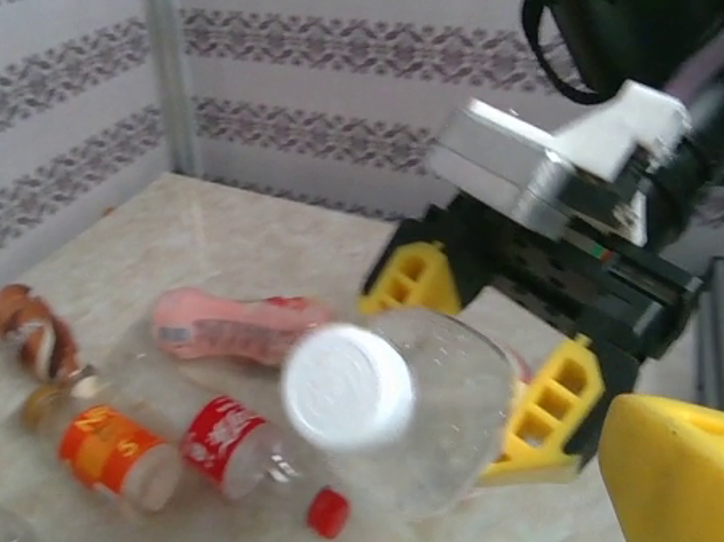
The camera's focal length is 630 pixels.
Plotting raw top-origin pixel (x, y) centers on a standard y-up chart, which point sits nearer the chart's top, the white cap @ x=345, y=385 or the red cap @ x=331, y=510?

the red cap

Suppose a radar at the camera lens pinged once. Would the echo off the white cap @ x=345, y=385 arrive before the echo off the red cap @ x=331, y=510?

yes

